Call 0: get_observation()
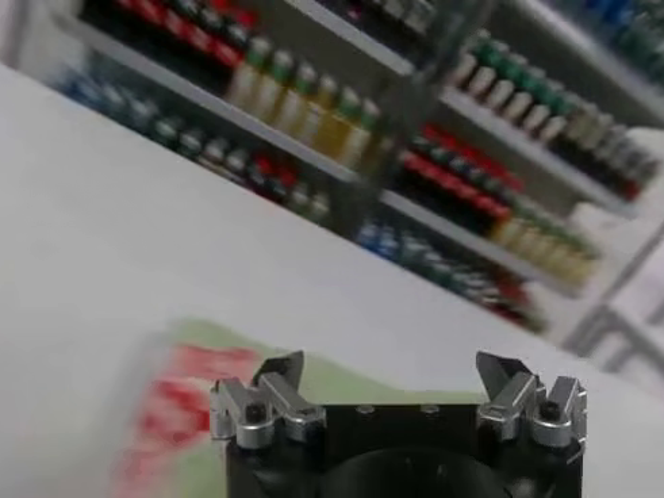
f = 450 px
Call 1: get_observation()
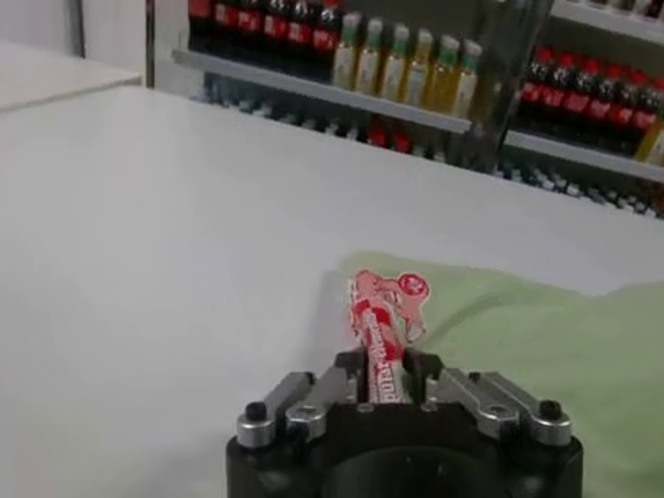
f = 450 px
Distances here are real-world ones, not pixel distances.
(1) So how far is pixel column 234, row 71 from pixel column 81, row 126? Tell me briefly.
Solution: That's roughly 96 cm.
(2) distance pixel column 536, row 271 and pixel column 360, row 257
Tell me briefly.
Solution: They're about 13 cm apart.
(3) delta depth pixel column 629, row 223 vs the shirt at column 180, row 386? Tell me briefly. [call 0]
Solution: Around 132 cm, I think.
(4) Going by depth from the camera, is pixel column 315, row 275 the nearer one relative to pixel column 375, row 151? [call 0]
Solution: Yep
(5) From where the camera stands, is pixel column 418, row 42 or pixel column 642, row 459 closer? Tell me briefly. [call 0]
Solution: Pixel column 642, row 459 is nearer the lens.
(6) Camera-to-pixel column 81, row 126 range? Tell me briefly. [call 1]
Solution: The camera is 43 cm from pixel column 81, row 126.
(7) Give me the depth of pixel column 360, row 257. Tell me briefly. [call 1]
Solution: 29 cm from the camera.
